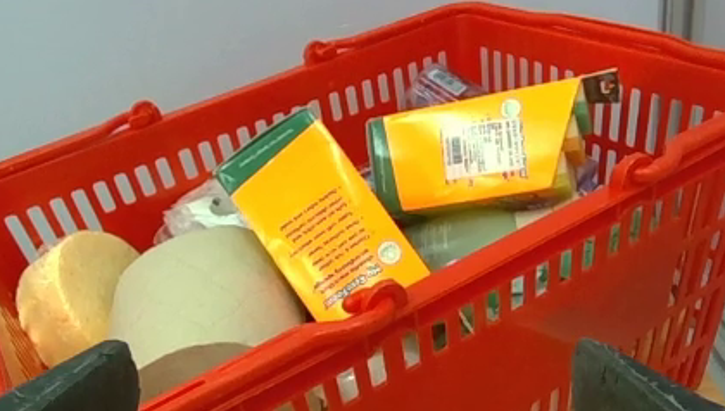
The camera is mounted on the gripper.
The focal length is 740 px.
I need the actual distance from the spot at (x=496, y=404) to the spot at (x=125, y=118), not the on-screen one. Answer in cm. Leave out the unit.
32.1
depth from camera for the spot at (x=204, y=252)
Answer in cm. Leave out the unit.
41.0
Is the spot at (x=496, y=404) at a shallower depth than the spot at (x=463, y=297)?
no
Has the spot at (x=541, y=90) got more than 90 cm of space between it and the camera?
no
In terms of distance from the camera, does the spot at (x=125, y=118) exceed the spot at (x=144, y=370)?
yes
Let me know the depth of the spot at (x=116, y=57). Answer in cm. Leave out the unit.
67.8
From the spot at (x=116, y=57), how far is the spot at (x=144, y=370)? Answer in cm. Leave out the unit.
40.9
